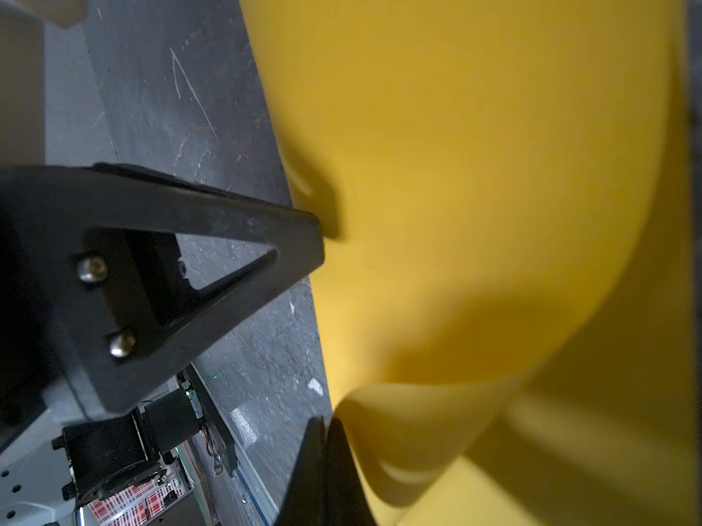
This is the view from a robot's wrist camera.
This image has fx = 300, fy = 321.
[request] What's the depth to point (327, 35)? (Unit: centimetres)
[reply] Approx. 7.5 cm
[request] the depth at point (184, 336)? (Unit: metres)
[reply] Approx. 0.086 m
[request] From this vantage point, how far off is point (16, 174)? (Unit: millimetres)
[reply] Approx. 61 mm
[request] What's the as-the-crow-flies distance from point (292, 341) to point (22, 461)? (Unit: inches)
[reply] Approx. 13.2 in
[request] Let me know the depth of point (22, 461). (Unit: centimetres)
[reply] Approx. 25.6 cm
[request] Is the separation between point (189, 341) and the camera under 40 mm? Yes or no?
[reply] No
